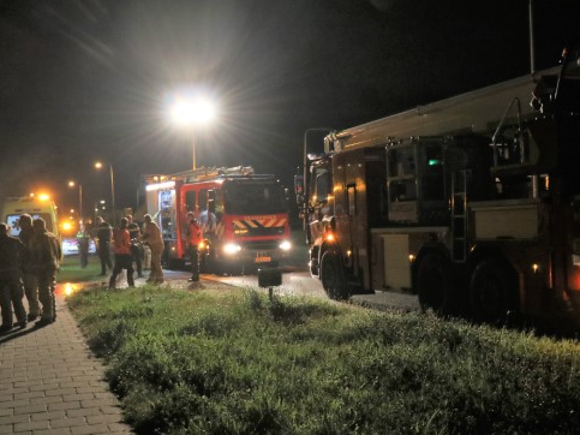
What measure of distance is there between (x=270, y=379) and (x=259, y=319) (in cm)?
395

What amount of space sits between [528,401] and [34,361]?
18.8 ft

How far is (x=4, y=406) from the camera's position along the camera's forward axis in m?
6.54

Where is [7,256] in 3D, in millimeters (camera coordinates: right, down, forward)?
(-4520, 624, 11786)

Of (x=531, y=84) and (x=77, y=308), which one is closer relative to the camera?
(x=531, y=84)

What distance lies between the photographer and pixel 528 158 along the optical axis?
10.2 m

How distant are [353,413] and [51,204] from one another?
2532cm

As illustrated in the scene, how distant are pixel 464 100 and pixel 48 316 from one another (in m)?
7.86

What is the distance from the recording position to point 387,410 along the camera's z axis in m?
5.51

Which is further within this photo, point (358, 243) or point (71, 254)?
point (71, 254)

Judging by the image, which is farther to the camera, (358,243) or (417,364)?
(358,243)

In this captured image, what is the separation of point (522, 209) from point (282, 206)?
557 inches

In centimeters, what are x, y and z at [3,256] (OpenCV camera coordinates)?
(-460, 62, 1178)

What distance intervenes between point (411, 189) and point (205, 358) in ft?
22.4

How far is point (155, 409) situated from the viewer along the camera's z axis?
5.85 meters

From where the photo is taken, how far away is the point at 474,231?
11393 millimetres

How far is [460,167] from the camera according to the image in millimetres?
11849

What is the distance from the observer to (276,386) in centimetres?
628

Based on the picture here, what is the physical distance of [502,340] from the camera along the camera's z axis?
8.28m

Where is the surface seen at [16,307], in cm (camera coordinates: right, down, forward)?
(-442, 144, 1187)

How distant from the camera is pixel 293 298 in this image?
42.0ft

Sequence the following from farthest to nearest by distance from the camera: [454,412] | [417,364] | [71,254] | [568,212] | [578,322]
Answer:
[71,254]
[578,322]
[568,212]
[417,364]
[454,412]

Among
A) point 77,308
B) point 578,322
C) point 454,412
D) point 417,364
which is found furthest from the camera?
point 77,308
